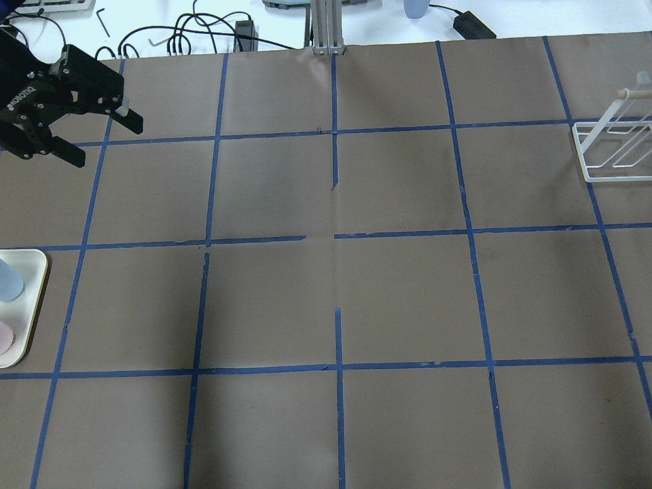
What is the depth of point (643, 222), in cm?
86.3
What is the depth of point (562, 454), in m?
0.72
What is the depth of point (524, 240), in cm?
86.2
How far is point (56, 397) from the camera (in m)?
0.79
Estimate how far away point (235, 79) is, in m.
1.05
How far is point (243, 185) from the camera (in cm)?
94.1
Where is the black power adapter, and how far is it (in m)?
(466, 23), 1.163 m
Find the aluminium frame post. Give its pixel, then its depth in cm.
(327, 15), 97.1 cm
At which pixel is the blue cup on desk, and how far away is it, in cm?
(413, 9), 117.9 cm
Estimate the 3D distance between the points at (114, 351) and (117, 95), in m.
0.51
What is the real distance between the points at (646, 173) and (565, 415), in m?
0.49
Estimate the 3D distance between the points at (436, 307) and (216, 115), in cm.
60.7
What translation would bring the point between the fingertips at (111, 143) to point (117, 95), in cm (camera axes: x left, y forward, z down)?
-3.9, -7.4, -3.0
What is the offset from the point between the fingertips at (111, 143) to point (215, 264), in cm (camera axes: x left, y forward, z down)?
-3.5, 34.7, 14.9
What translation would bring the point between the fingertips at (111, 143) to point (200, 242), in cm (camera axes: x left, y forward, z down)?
-0.1, 37.1, 10.8
